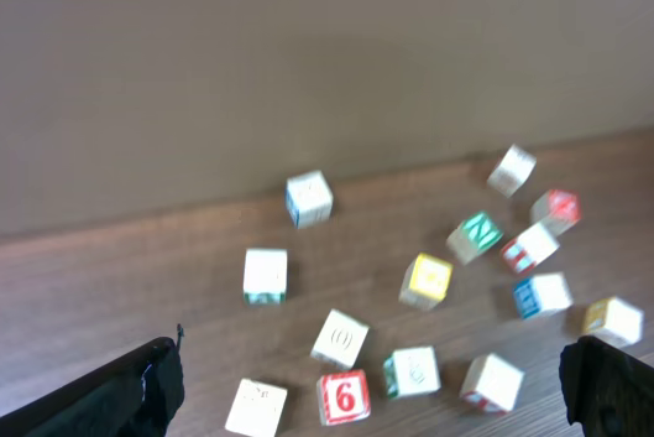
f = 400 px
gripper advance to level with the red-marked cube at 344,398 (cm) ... 11.2
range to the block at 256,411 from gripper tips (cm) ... 19.4
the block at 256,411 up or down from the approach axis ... down
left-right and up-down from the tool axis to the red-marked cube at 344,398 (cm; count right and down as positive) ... [-2.2, 15.1]
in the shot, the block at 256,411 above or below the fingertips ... below
